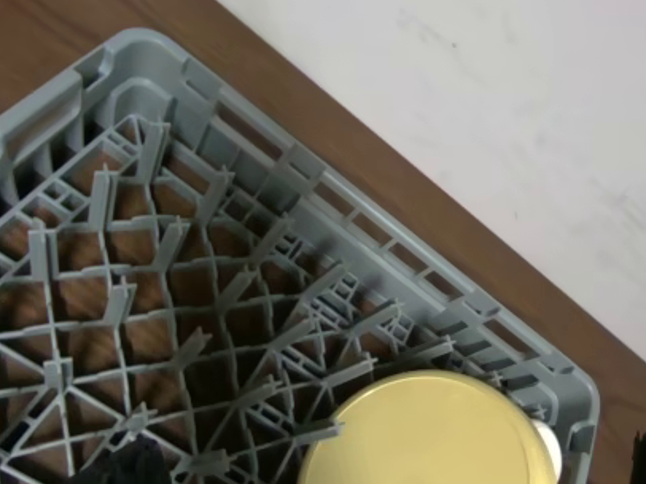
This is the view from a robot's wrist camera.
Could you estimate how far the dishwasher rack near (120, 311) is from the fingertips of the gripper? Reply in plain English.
Measured at the fingertips, my distance to the dishwasher rack near (120, 311) is 329 millimeters.
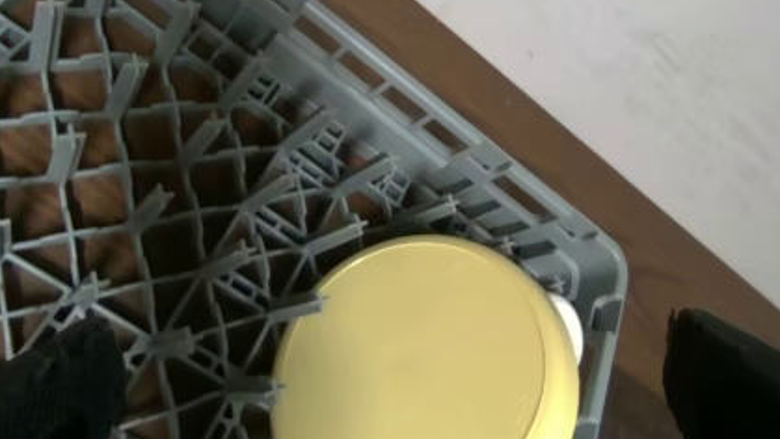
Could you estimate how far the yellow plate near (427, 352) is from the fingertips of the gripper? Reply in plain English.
Measured at the fingertips, my distance to the yellow plate near (427, 352) is 266 millimeters.
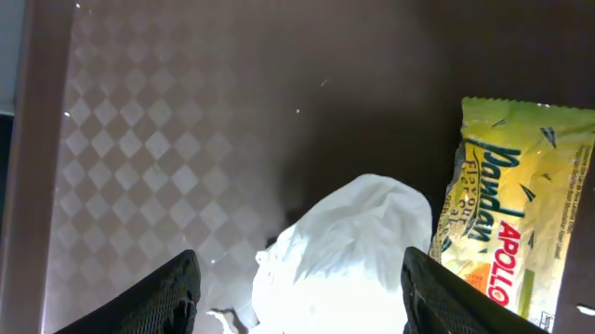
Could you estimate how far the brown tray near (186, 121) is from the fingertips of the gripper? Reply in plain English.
Measured at the fingertips, my distance to the brown tray near (186, 121) is 105 millimeters.
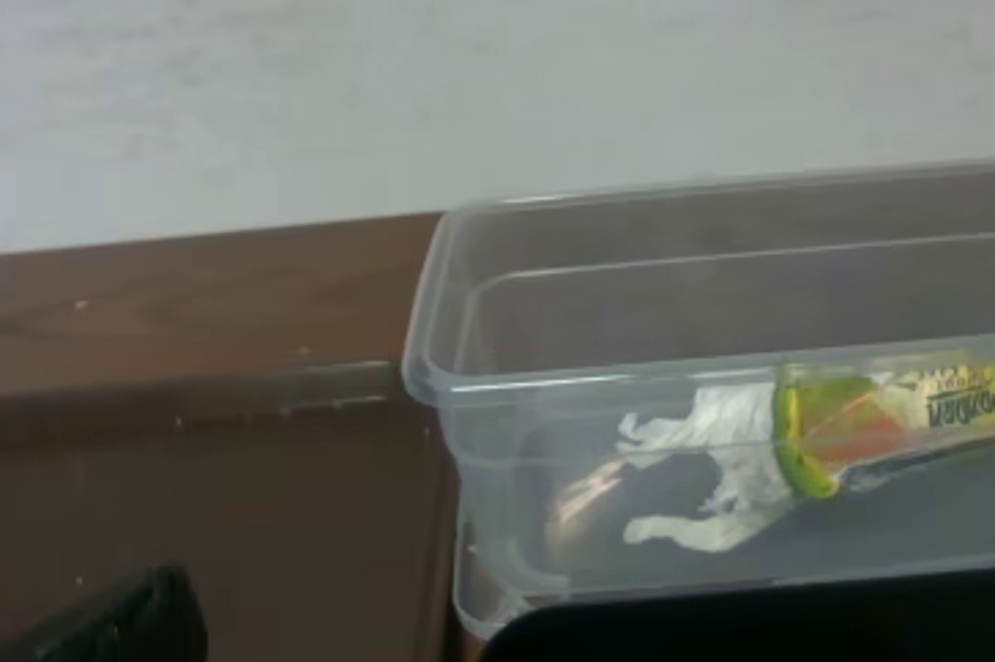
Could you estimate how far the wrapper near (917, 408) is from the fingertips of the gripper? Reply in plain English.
Measured at the fingertips, my distance to the wrapper near (917, 408) is 199 millimeters.
